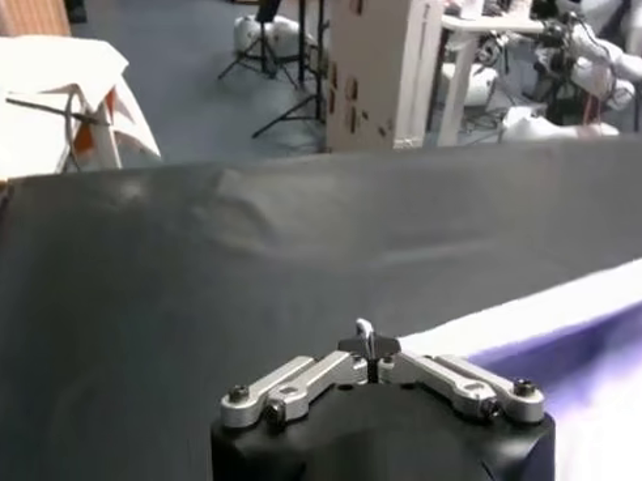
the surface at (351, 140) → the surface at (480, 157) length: 121.4 cm.
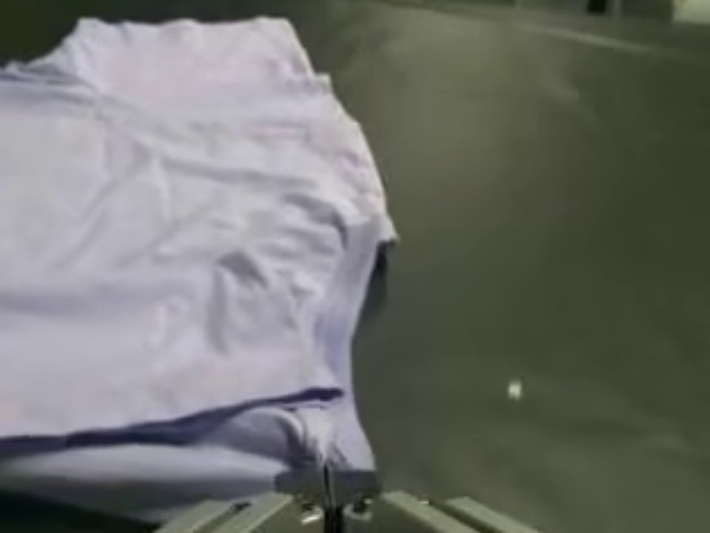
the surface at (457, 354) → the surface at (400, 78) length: 25.0 cm.
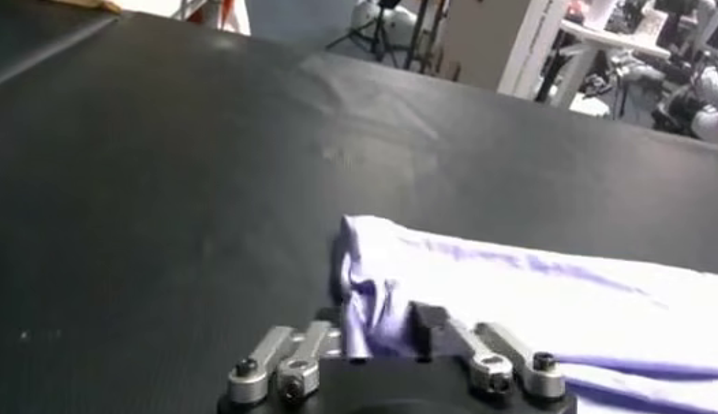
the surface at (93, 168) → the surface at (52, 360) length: 14.2 cm.
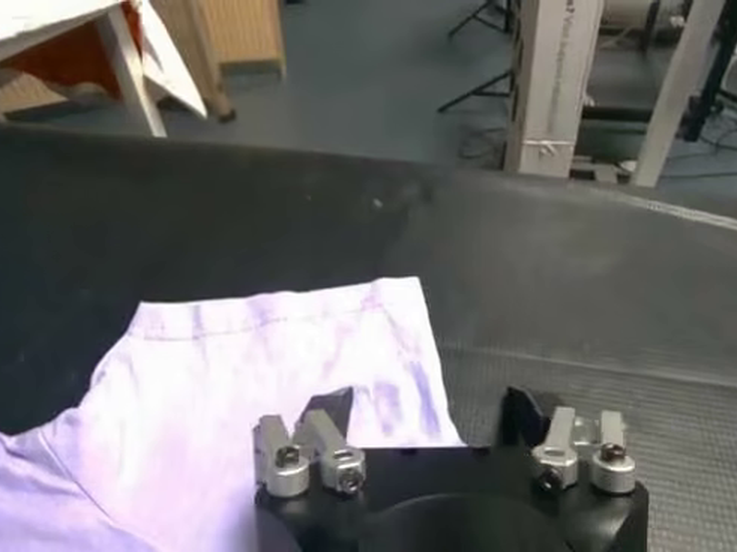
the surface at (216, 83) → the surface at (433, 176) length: 195.1 cm.
